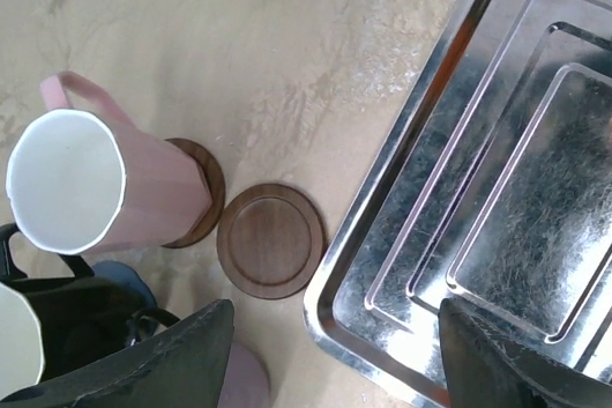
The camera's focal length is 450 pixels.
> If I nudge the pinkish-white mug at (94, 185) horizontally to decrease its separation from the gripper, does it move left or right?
right
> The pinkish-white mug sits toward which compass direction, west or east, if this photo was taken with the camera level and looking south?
east
